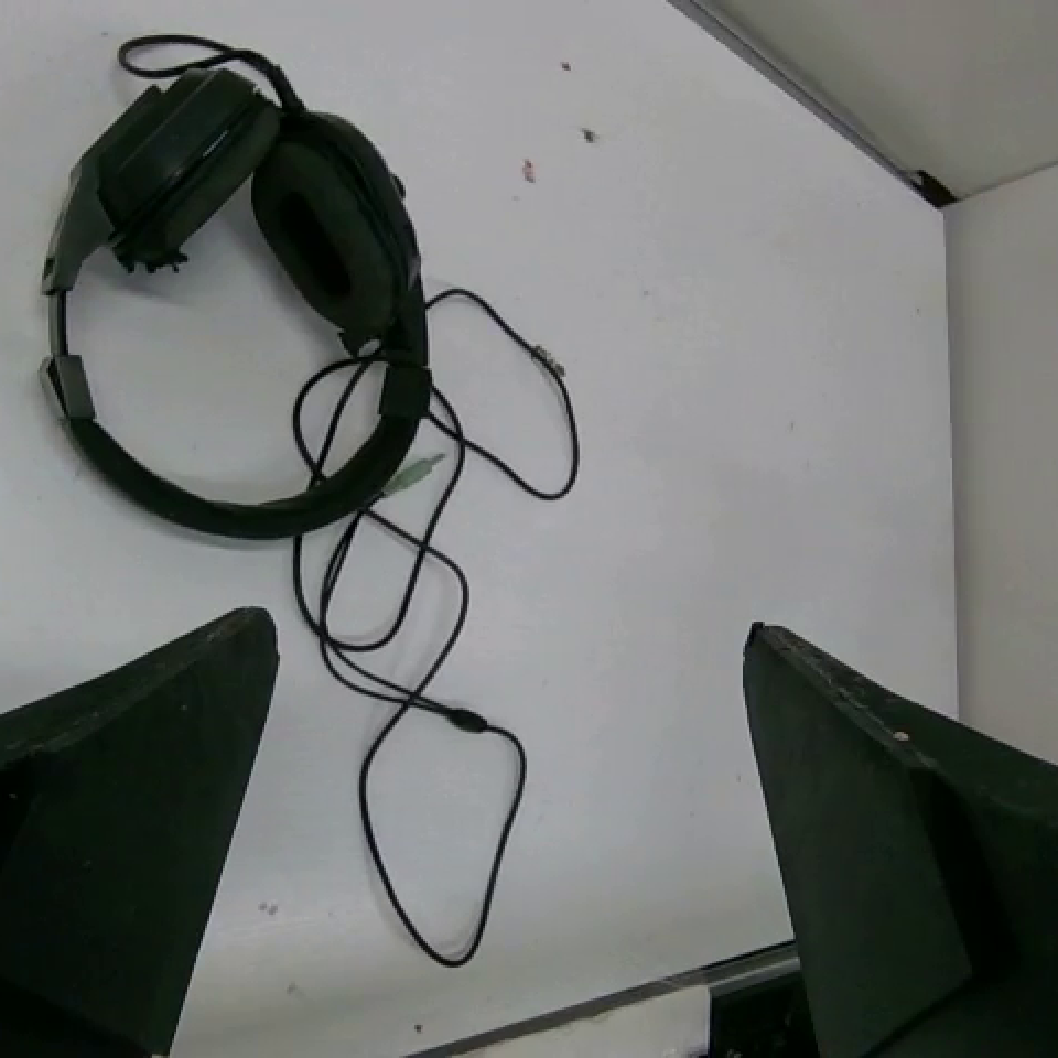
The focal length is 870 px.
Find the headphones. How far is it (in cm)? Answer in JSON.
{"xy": [179, 153], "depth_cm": 31.8}
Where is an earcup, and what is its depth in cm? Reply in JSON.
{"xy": [327, 203], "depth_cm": 35.0}
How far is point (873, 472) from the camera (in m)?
0.79
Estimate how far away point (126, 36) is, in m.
0.38
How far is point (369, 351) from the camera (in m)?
0.45
